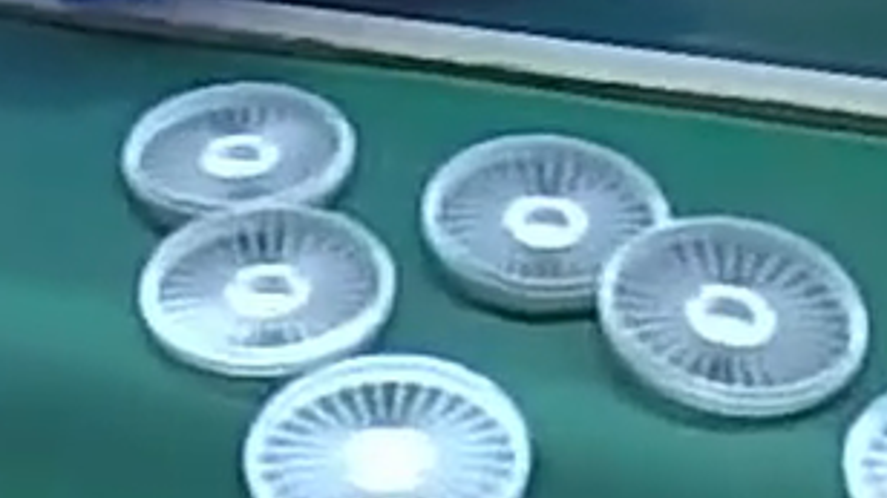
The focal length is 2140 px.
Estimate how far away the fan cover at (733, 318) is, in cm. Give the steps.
Edge pixels: (595, 318), (868, 318)
Real size ≈ 9.5 cm
Size in the image = 868 - 595 = 273 px
Depth = focal length · real size / size in the image = 2140 · 9.5 / 273 = 74.5 cm
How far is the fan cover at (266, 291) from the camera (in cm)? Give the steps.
Edge pixels: (136, 291), (397, 291)
Real size ≈ 9.6 cm
Size in the image = 397 - 136 = 261 px
Depth = focal length · real size / size in the image = 2140 · 9.6 / 261 = 78.7 cm
